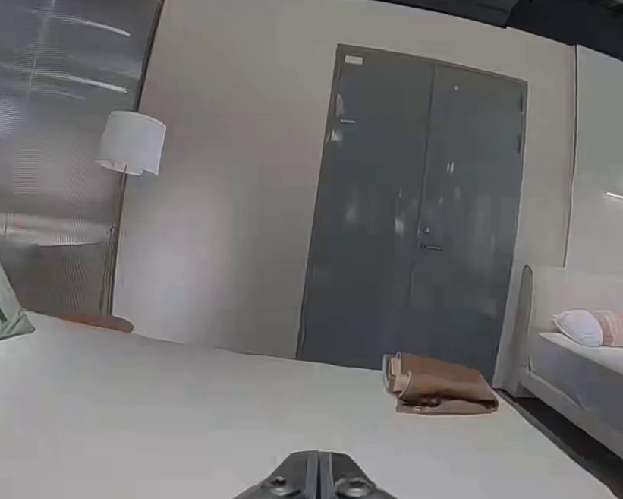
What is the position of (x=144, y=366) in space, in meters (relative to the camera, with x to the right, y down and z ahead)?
(-0.438, 0.300, 1.048)

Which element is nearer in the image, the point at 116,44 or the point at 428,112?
the point at 116,44

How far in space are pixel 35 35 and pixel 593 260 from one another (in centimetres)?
387.8

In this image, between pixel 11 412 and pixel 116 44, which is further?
pixel 116 44

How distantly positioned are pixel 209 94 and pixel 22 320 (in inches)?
88.83

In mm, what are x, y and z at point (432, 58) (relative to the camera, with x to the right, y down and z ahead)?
(871, -1412, 2899)

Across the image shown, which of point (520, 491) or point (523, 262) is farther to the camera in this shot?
point (523, 262)

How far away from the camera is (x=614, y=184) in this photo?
112.47 inches

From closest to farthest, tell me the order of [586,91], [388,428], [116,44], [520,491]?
[520,491] → [388,428] → [116,44] → [586,91]

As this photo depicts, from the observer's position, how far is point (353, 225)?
2927mm

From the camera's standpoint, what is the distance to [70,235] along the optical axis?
229.8cm

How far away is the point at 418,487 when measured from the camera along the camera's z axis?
2.047 feet

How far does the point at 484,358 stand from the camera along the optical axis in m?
2.931

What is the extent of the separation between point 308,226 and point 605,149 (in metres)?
2.443

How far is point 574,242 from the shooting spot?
288.0cm

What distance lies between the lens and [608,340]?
2.243m

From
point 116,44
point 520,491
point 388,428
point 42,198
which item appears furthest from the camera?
point 116,44

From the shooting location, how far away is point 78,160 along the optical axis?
2287 mm

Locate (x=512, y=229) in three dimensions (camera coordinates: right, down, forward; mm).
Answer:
(1451, -153, 2903)

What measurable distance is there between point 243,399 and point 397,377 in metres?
0.420

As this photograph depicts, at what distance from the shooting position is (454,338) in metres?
2.933

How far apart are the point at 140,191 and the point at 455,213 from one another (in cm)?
223.4

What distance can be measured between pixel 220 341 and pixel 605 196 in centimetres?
312.3
